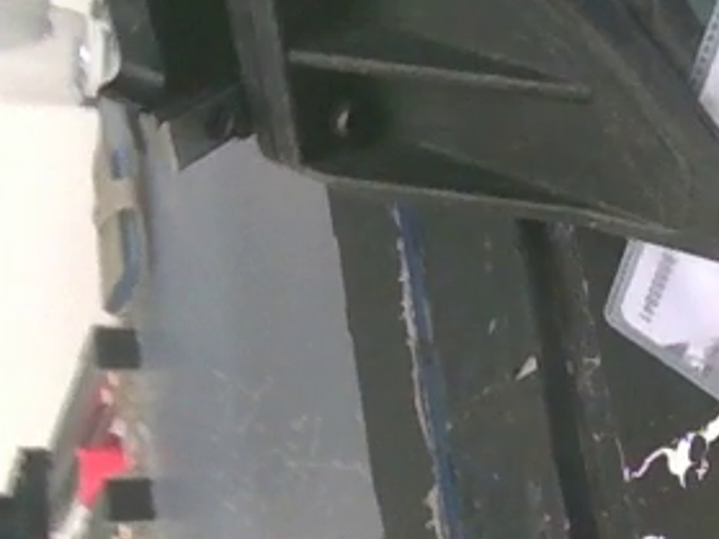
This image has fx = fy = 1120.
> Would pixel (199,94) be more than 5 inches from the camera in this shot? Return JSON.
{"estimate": true}
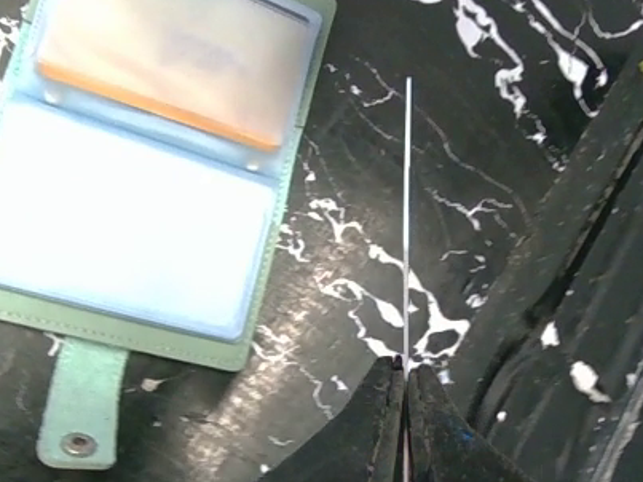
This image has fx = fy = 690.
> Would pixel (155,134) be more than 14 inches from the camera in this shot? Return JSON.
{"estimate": false}
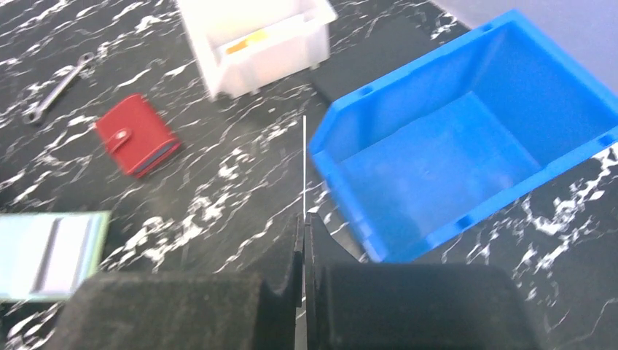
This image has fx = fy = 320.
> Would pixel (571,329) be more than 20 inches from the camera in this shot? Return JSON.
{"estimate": false}
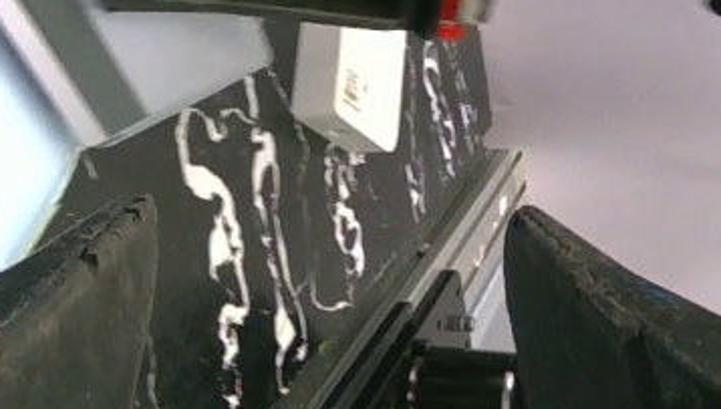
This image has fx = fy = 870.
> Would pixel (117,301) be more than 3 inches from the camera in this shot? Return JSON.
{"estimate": true}
